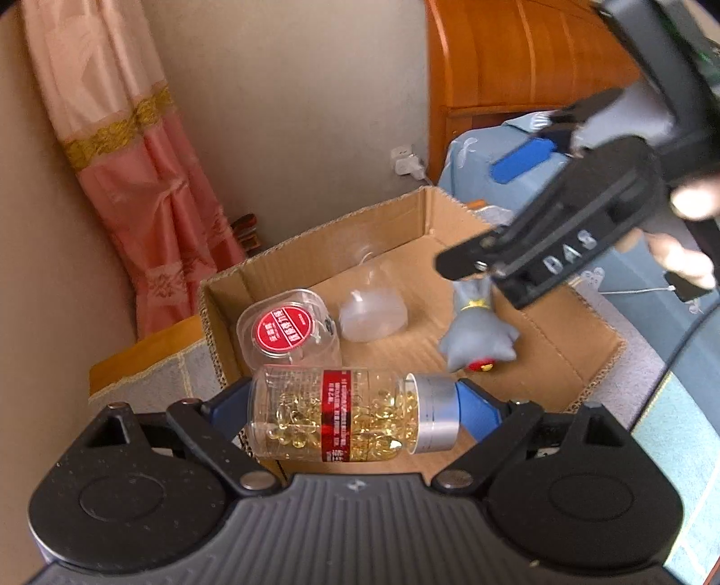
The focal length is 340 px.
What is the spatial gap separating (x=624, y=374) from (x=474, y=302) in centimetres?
18.3

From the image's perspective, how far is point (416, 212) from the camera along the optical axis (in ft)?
1.131

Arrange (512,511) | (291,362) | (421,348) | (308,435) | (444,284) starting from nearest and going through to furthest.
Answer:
(512,511) → (308,435) → (291,362) → (421,348) → (444,284)

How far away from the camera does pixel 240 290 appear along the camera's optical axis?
28.7 cm

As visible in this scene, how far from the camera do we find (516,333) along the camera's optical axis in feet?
0.733

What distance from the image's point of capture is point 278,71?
0.715m

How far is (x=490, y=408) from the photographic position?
0.345 ft

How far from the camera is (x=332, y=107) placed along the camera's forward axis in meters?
0.853

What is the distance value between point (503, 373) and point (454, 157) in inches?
31.43

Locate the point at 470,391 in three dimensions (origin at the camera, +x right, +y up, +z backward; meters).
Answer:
(0.042, -0.033, -0.117)

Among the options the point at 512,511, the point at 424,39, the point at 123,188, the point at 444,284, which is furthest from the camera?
the point at 424,39

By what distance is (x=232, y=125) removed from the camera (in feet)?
2.506

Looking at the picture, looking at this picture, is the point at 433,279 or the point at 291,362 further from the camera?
the point at 433,279

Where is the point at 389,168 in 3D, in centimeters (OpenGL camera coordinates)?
(11.4, 46.0, -108.1)

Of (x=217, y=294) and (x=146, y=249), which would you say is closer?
(x=217, y=294)

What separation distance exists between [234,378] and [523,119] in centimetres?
102.7

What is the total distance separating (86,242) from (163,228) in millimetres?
160

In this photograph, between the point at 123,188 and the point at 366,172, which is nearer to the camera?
the point at 123,188

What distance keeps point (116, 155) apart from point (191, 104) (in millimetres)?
371

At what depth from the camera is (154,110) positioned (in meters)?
0.413

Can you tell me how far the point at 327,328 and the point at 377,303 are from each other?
4.3cm

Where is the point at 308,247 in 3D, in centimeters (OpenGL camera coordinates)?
(-4.4, 5.0, -30.5)

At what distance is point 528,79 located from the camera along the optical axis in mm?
796
